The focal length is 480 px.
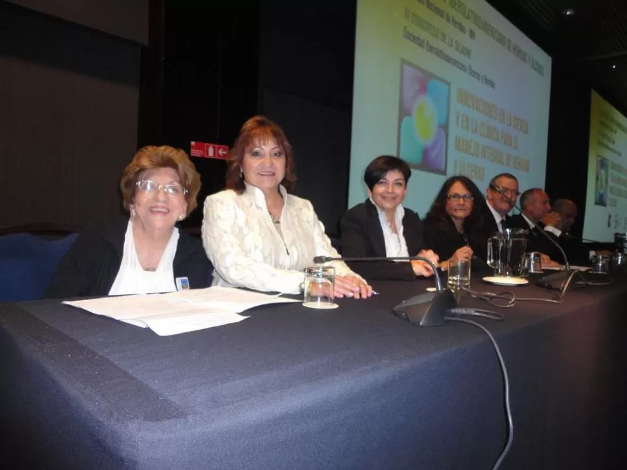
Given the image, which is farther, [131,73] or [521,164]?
[521,164]

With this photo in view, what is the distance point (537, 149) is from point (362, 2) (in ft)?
11.5

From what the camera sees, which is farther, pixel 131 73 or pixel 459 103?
pixel 459 103

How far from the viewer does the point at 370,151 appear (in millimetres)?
3367

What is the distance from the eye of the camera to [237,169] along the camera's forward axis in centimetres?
184

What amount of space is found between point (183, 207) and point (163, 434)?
4.00 ft

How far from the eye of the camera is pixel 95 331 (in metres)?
0.77

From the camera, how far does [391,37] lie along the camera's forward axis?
3355 millimetres

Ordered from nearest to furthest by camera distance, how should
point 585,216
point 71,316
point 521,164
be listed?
point 71,316 → point 521,164 → point 585,216

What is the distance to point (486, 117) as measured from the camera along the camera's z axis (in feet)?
14.9

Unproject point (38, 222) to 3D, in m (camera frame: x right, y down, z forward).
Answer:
(-1.37, -0.06, 2.38)

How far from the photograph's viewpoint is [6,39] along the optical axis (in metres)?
2.27

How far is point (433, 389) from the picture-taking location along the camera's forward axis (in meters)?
0.75

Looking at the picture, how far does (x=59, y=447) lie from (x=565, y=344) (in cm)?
112

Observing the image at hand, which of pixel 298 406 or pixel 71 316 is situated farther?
pixel 71 316

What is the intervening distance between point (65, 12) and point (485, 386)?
2488mm

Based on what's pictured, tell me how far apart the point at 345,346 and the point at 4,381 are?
0.52m

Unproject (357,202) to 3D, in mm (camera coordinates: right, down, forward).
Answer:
(314, -234, 3398)

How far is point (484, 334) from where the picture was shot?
2.97ft

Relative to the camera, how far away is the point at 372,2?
10.6 feet

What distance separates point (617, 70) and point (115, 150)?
7016 mm

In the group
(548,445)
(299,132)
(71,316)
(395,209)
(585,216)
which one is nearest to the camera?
(71,316)

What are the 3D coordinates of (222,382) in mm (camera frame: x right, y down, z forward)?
(-107, 173, 562)
